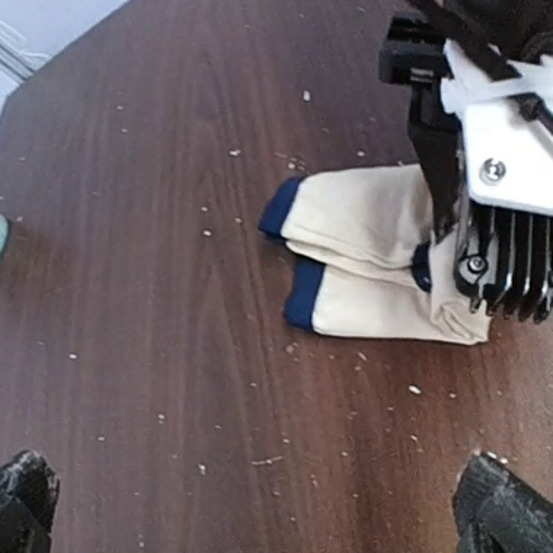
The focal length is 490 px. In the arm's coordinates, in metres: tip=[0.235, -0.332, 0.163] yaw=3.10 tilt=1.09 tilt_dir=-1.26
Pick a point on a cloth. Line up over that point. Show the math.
Cloth: at (355, 227)
Going straight down, the gripper lands at: (426, 491)
Gap right in the image: about -0.016 m
Gap up in the image: about 0.139 m
Image right, in the arm's axes = (cos(yaw), sin(yaw)) = (cos(3.10), sin(3.10)) = (-0.999, 0.042)
Image up, in the arm's axes = (-sin(yaw), cos(yaw)) = (-0.042, -0.999)
Move = gap right * image right + gap up * image up = -0.016 * (-0.999, 0.042) + 0.139 * (-0.042, -0.999) = (0.010, -0.140) m
Goal = tip + move = (0.235, -0.332) + (0.010, -0.140) = (0.245, -0.472) m
Distance to move = sqrt(0.010^2 + (-0.140)^2) = 0.140 m
Lined up already (within 0.02 m)? 0.140 >= 0.02, so no
